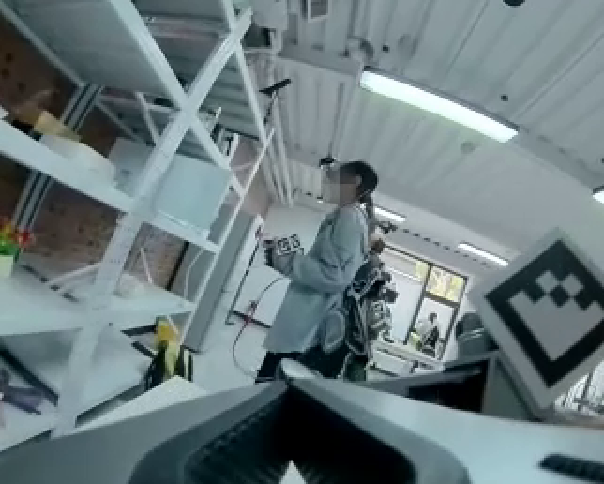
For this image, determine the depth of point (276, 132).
123 in
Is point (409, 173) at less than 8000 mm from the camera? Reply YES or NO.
YES
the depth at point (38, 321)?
23 in
